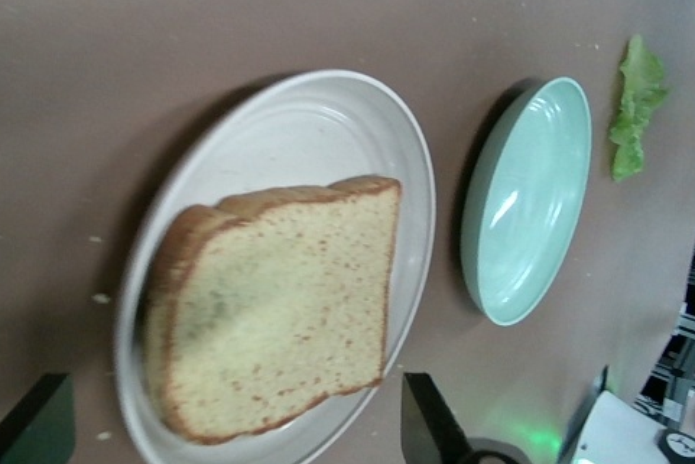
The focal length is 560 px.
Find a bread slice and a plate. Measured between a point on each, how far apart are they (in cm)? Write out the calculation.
Bread slice: at (268, 301), depth ≈ 24.4 cm
Plate: at (525, 195), depth ≈ 47.0 cm
Offset across the image ≈ 21.7 cm
Depth offset = 47.0 − 24.4 = 22.6 cm
Straight-line distance = √(offset across the image² + depth offset²) = √(21.7² + 22.6²) = 31.3 cm
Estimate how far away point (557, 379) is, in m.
0.691
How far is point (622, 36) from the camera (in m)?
0.581
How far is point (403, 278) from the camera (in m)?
0.336
